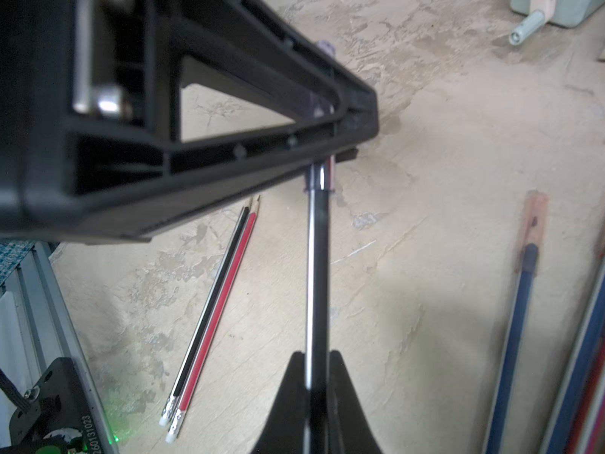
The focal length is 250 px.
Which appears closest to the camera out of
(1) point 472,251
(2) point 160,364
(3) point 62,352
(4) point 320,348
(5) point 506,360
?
(4) point 320,348

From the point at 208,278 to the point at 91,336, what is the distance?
15.1 cm

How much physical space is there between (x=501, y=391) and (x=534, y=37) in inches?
9.44

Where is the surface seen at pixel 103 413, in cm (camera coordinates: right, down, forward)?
(-17.3, 15.1, 23.2)

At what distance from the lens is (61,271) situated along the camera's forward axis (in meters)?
0.349

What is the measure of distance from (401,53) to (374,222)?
0.168m

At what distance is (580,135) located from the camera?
0.152 m

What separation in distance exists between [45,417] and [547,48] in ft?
1.649

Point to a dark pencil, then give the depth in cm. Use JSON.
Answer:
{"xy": [316, 275], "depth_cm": 8.3}

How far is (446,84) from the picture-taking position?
208 mm

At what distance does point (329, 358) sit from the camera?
3.17 inches

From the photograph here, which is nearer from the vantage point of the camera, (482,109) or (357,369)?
(357,369)

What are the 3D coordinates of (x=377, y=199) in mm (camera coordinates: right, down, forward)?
(59, -20, 196)

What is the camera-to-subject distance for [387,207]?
190mm

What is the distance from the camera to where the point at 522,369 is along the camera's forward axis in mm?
127

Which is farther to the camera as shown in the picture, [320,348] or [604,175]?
[604,175]

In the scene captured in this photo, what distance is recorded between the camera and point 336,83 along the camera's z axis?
87mm

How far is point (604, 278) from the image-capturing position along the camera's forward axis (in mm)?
120
